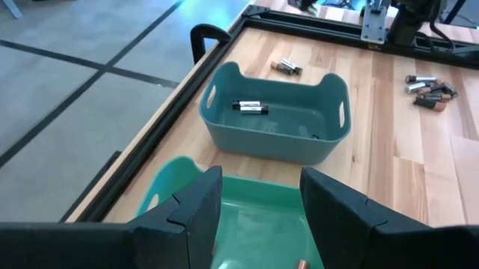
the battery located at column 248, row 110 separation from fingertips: 13 in.
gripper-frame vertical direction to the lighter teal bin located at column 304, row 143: Down.
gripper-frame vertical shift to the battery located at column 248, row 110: 2 in down.
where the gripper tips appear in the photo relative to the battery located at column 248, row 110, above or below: Below.
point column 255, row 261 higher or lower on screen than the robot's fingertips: Lower.
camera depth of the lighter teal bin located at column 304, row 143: 12 in.
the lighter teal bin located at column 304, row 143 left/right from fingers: 3 in right.
